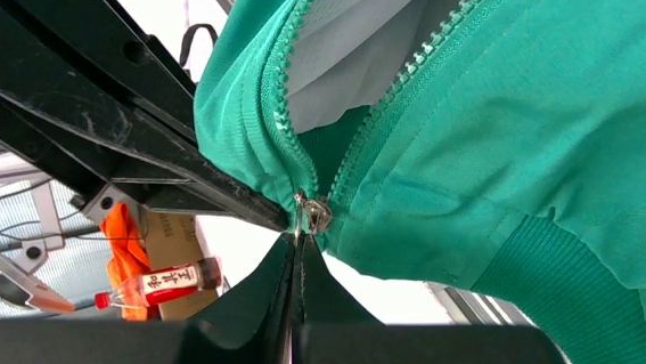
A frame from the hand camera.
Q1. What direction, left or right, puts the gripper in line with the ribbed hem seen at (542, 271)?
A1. right

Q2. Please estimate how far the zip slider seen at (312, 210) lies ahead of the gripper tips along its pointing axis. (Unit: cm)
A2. 1.2 cm

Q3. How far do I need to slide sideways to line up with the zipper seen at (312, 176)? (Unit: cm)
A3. right 0.5 cm

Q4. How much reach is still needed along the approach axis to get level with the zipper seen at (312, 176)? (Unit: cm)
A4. 1.9 cm

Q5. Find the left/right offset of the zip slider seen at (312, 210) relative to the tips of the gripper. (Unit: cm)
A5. right 0.5 cm

